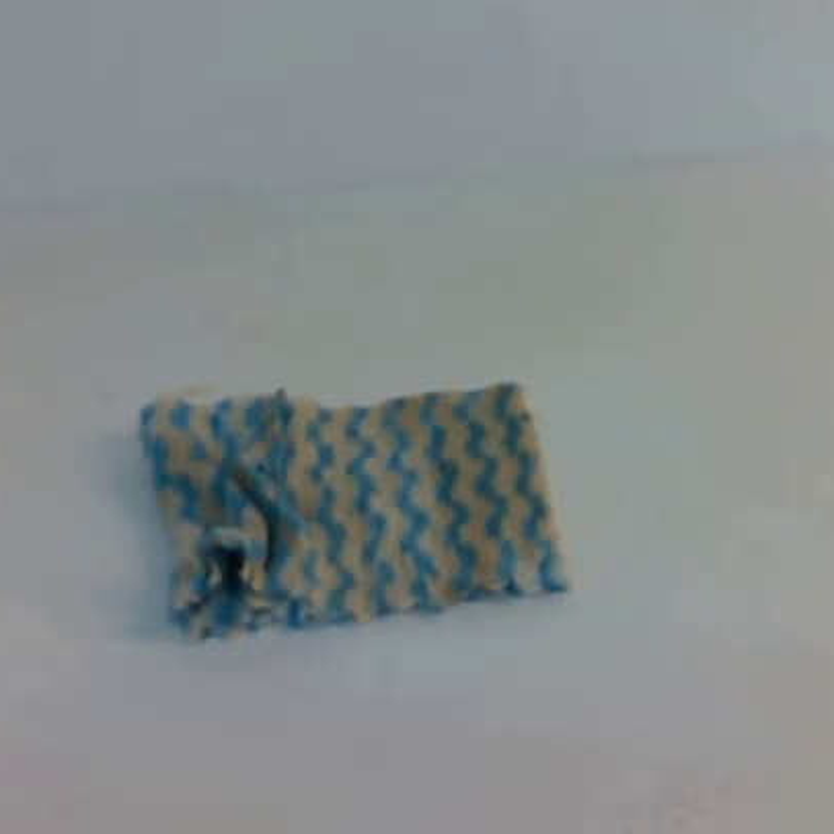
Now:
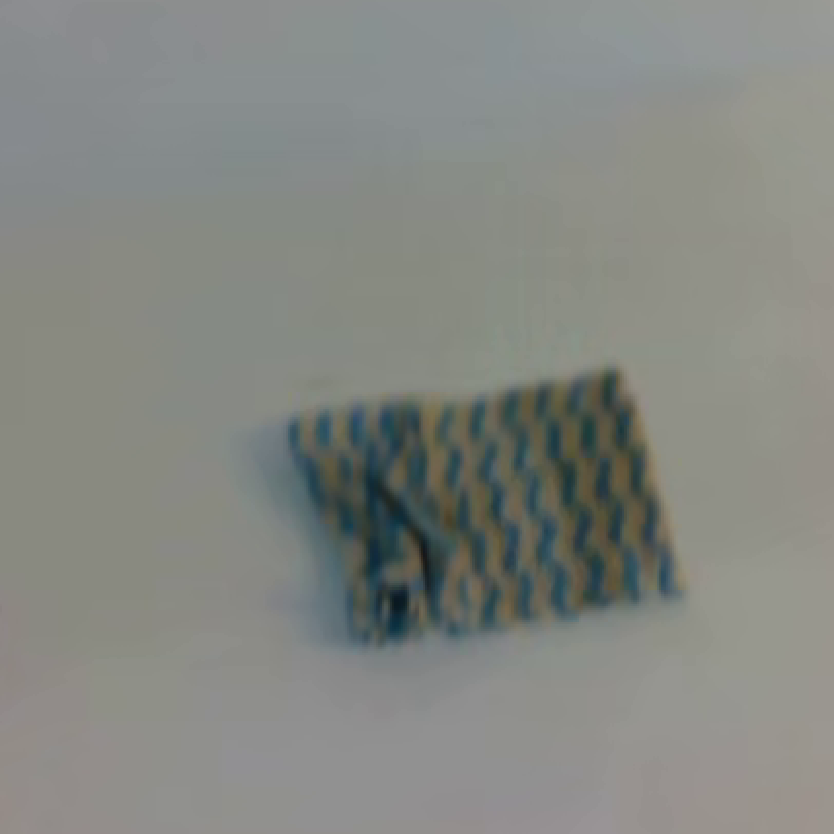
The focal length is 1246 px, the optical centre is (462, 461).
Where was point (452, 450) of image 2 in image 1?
[323, 447]
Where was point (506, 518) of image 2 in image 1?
[373, 511]
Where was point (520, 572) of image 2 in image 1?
[381, 560]
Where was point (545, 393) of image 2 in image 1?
[433, 401]
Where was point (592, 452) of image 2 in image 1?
[478, 455]
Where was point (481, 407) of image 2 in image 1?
[362, 411]
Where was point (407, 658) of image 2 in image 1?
[237, 648]
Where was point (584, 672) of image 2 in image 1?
[445, 662]
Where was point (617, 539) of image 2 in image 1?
[496, 532]
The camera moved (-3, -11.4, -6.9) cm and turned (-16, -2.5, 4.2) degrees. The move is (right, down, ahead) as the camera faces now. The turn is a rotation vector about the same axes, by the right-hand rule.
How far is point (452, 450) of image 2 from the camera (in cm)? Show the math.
In image 1: (323, 447)
Lens distortion: small
With the camera's turn undone = (323, 447) rotated by (16, 2.5, -4.2) degrees = (360, 98)
Disparity in y = 98 - 450 = -352 px
Pixels from centre = 98 - 461 = -363 px
Depth = (focal length * move down - pixels from centre * move ahead) / disparity = (1246 * (-11.4) - (-363) * (-6.9)) / (-352) = (-14204.4 - 2504.7) / (-352) = -16709.1 / (-352) = 47.5 cm
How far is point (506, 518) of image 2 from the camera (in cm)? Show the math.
In image 1: (373, 511)
Lens distortion: small
With the camera's turn undone = (373, 511) rotated by (16, 2.5, -4.2) degrees = (417, 162)
Disparity in y = 162 - 518 = -356 px
Pixels from centre = 162 - 461 = -299 px
Depth = (focal length * move down - pixels from centre * move ahead) / disparity = (1246 * (-11.4) - (-299) * (-6.9)) / (-356) = (-14204.4 - 2063.1) / (-356) = -16267.5 / (-356) = 45.7 cm
